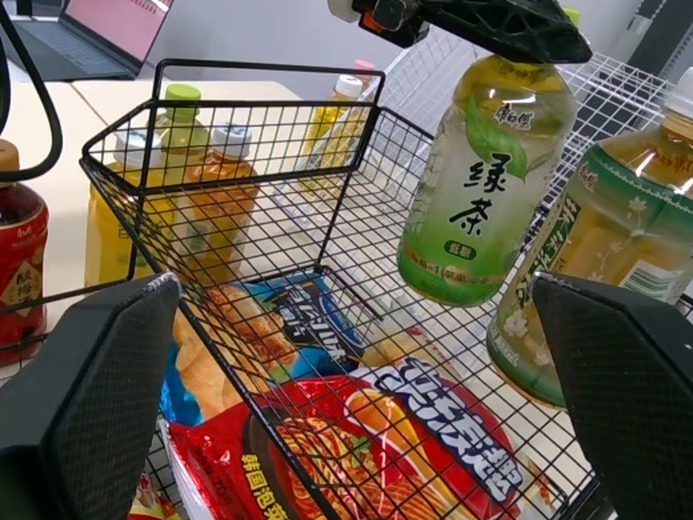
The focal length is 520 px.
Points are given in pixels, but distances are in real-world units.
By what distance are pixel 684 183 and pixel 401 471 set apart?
20.2 centimetres

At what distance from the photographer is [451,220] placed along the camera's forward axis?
25.3cm

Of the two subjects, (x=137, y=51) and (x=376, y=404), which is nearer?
(x=376, y=404)

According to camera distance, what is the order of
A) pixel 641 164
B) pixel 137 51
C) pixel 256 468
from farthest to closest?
pixel 137 51 > pixel 256 468 > pixel 641 164

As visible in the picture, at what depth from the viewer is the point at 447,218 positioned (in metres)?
0.253

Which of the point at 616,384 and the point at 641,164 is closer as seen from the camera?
the point at 616,384

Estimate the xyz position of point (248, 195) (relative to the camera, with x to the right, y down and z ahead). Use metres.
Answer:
(-0.076, -0.050, 0.398)

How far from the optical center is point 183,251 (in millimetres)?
388

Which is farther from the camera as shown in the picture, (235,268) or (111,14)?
(111,14)

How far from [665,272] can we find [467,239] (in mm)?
82

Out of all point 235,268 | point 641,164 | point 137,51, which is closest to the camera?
point 641,164

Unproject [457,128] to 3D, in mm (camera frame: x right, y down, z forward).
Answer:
(50, -59, 235)

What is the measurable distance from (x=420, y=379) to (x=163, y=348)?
288 millimetres

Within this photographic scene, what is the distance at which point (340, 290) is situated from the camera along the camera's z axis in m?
0.496

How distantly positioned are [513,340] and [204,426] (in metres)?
0.174

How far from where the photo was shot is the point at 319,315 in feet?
1.346

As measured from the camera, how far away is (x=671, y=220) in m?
0.197

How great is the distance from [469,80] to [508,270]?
3.84 inches

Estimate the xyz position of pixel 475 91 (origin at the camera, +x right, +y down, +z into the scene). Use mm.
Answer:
(56, -74, 229)

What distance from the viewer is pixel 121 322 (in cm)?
7.2

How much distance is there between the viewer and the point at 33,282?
0.335m

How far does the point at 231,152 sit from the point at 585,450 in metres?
0.350

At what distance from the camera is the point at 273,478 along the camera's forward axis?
0.924 ft
